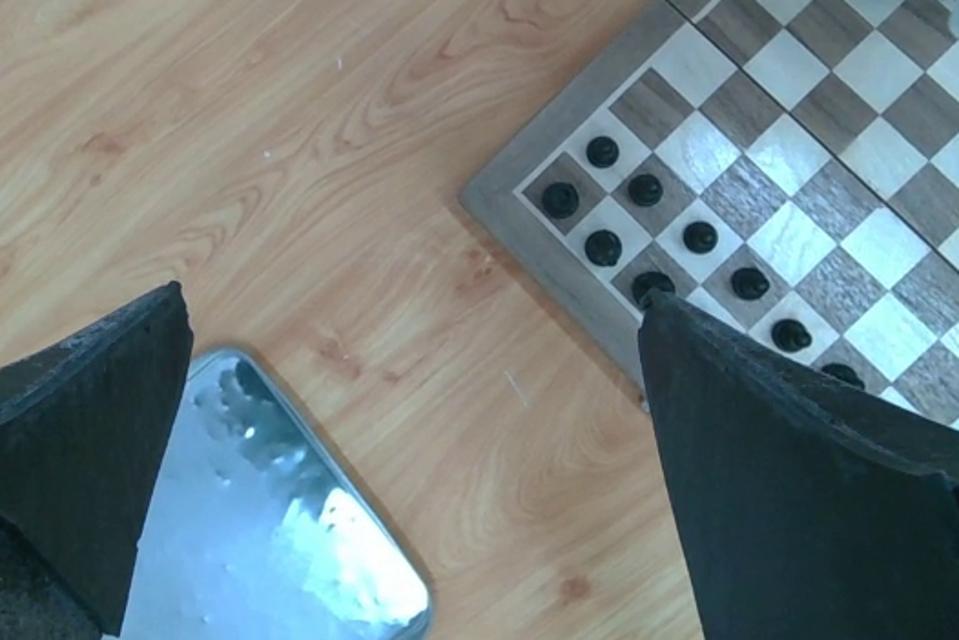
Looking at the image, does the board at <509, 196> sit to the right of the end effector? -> yes
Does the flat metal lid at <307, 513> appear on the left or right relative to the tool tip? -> left
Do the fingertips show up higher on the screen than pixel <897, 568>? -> yes
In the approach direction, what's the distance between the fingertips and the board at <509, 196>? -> 17.5 cm
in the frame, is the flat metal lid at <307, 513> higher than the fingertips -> no
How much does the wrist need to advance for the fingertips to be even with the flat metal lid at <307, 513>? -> 5.8 cm
